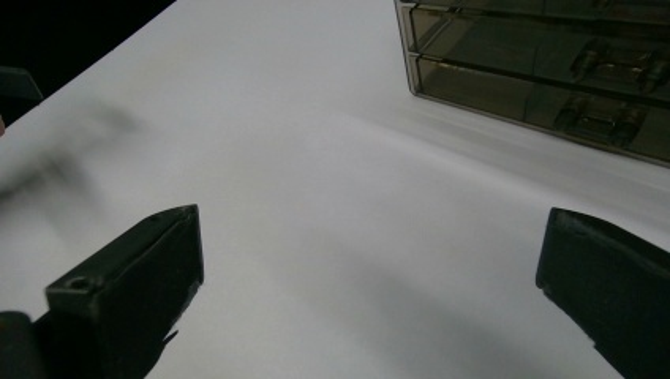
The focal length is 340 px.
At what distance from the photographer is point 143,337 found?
63 mm

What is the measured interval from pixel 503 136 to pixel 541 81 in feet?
0.13

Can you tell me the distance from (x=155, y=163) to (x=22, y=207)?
0.16m

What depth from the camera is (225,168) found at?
0.909 feet

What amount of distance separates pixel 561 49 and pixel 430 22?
70mm

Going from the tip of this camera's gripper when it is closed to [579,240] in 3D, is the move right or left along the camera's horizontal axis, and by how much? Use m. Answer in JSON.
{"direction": "right", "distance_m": 0.044}

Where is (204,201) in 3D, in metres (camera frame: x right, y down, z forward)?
(-0.100, 0.009, 0.264)

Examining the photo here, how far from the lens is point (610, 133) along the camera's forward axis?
173 millimetres

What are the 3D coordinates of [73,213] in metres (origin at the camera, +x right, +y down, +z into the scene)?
(-0.238, 0.022, 0.311)

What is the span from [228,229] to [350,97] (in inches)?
5.46

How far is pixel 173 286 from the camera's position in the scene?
7.2 cm

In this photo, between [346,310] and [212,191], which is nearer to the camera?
[346,310]

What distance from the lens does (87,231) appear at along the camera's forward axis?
29.0 cm

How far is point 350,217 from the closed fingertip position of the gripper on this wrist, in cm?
10.0

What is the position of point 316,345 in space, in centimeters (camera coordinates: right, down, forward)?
(-0.9, 8.0, 17.5)

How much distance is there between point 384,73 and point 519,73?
0.12 m

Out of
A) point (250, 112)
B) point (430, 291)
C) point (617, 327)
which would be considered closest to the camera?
point (617, 327)

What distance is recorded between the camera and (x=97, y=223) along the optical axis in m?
0.29

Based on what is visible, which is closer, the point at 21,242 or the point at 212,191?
the point at 212,191

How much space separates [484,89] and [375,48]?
12.6 centimetres

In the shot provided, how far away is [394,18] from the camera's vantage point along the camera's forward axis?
31.9 centimetres

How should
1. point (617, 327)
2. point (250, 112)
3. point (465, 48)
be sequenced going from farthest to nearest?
point (250, 112) > point (465, 48) > point (617, 327)

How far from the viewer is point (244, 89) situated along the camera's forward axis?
0.34 m

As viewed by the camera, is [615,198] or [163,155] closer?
[615,198]

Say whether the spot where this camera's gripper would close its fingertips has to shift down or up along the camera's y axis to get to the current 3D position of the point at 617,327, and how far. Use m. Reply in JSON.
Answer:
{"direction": "down", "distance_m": 0.021}

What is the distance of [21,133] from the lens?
45.0cm

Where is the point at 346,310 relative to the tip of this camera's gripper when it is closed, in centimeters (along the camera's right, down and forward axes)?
(-0.2, 5.7, 6.7)
